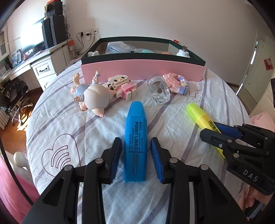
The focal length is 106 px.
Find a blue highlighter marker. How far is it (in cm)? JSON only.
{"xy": [135, 146], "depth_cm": 10.4}
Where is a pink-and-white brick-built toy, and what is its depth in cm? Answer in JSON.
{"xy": [119, 85], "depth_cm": 16.1}
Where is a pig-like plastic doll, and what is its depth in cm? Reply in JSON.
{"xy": [93, 96], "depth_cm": 13.0}
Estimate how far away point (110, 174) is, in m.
0.07
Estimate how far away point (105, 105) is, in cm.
14.4
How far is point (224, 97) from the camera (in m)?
0.19
